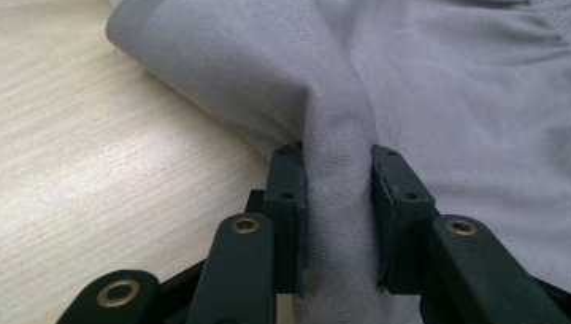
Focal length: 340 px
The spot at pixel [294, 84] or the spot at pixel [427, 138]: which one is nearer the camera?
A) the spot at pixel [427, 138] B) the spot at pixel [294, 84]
B
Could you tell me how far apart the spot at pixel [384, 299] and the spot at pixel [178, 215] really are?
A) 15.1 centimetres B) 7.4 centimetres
B
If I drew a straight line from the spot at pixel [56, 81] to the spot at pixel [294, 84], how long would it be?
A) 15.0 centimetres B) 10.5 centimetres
B
